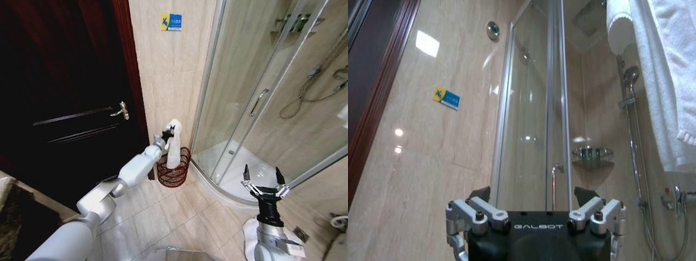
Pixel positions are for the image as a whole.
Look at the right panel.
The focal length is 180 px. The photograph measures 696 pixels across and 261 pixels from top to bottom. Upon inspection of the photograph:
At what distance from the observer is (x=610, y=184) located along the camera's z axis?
1.28m

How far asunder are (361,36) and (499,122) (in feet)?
2.31

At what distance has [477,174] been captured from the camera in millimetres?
887

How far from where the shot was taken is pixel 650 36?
52.9 cm

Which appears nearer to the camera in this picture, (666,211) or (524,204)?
(524,204)

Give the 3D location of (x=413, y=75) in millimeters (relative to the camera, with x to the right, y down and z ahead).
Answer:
(-511, -199, 812)

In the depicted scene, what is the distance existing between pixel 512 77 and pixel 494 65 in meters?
0.13

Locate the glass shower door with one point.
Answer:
(533, 108)

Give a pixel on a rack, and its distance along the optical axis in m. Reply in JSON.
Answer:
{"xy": [593, 158], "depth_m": 1.339}

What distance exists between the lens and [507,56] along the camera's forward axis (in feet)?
3.84

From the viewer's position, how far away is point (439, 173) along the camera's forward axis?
783 mm

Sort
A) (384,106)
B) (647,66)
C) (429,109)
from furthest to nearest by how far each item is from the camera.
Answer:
1. (429,109)
2. (384,106)
3. (647,66)

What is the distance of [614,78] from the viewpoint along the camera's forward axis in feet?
4.72

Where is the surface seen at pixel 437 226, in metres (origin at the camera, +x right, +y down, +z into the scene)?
(-0.361, 0.292, 0.731)

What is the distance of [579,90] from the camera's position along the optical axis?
167.7 centimetres

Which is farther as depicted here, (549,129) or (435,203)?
(435,203)

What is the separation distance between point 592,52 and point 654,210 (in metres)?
1.15

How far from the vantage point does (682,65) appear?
43.4 centimetres

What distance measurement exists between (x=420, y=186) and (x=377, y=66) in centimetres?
41.6
